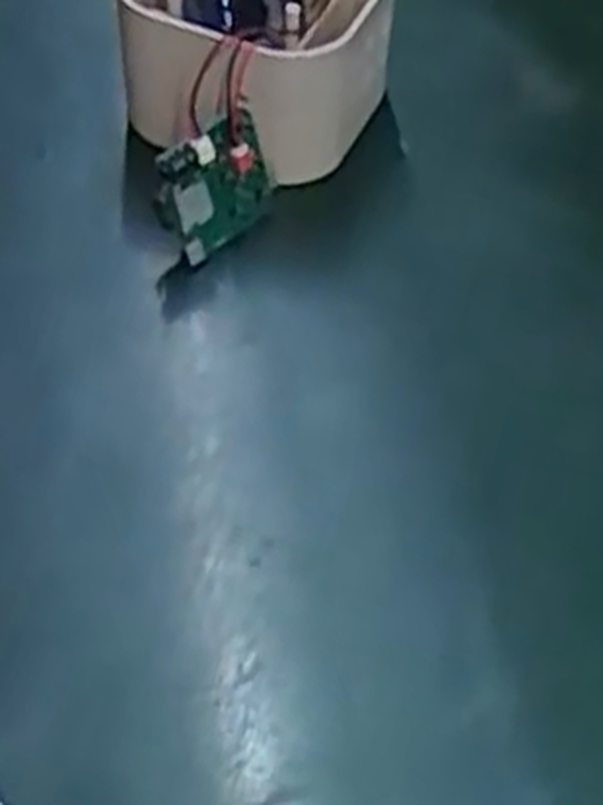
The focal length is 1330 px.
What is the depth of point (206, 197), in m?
0.46
